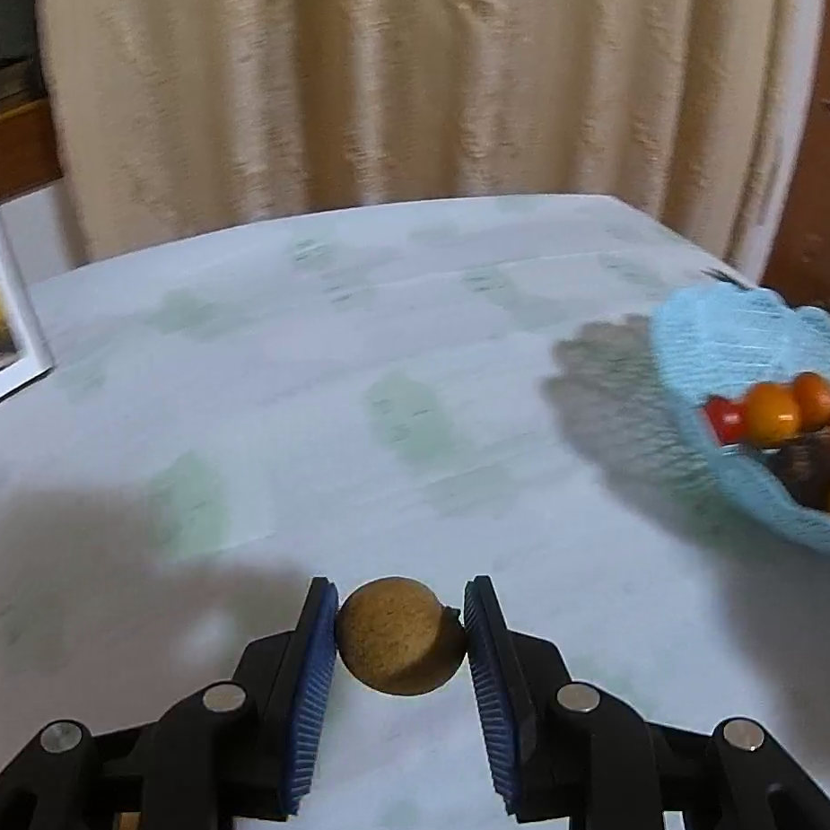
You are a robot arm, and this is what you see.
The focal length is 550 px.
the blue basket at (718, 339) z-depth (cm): 31
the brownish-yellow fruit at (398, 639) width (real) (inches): 1
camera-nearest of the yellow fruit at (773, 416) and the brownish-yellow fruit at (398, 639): brownish-yellow fruit
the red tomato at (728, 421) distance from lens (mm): 264
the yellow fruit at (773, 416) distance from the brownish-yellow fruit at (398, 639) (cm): 25
